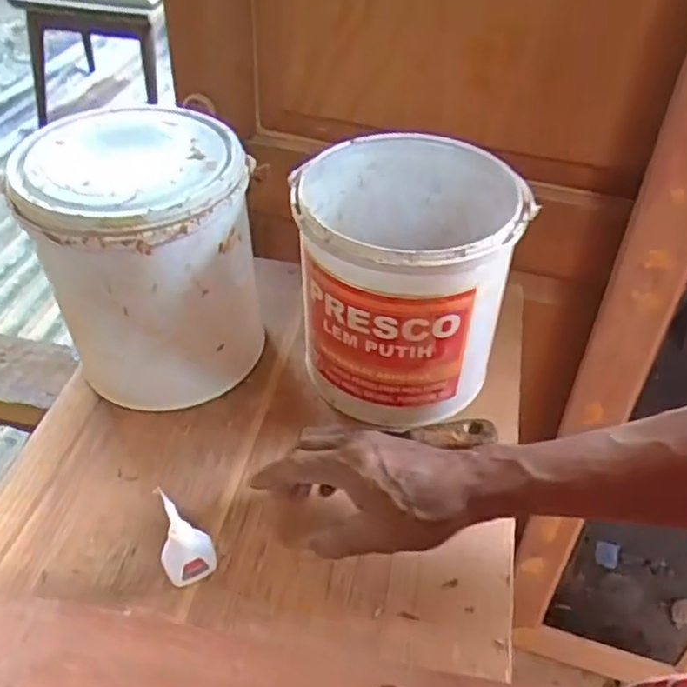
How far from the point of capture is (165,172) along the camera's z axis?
48.7 centimetres

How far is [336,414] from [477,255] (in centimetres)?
21.1

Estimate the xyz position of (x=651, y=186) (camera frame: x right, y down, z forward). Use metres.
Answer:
(0.341, -0.174, 0.712)

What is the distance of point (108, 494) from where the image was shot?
0.53 m

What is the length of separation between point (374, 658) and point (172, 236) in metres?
0.32

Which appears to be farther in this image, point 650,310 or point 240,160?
point 650,310

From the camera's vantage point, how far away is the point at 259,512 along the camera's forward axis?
509mm

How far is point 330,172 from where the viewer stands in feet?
1.86

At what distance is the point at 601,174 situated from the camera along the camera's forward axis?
0.80 metres

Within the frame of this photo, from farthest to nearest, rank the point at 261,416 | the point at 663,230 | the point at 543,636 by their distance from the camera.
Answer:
1. the point at 543,636
2. the point at 663,230
3. the point at 261,416

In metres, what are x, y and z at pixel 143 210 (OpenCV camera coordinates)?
(-0.140, -0.094, 0.455)

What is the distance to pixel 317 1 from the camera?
823 mm

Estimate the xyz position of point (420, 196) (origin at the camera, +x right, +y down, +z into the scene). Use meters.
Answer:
(0.070, -0.133, 0.588)

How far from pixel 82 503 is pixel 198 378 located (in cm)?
13.8

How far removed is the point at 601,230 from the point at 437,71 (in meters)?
0.29

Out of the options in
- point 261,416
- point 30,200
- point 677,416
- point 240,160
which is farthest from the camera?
point 261,416

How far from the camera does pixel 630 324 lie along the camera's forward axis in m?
0.79

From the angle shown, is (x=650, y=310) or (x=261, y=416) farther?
(x=650, y=310)

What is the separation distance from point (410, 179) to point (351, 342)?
16.8cm

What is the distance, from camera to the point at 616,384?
82.9cm

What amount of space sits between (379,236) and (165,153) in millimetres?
220

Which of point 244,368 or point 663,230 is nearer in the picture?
point 244,368

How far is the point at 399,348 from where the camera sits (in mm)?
507
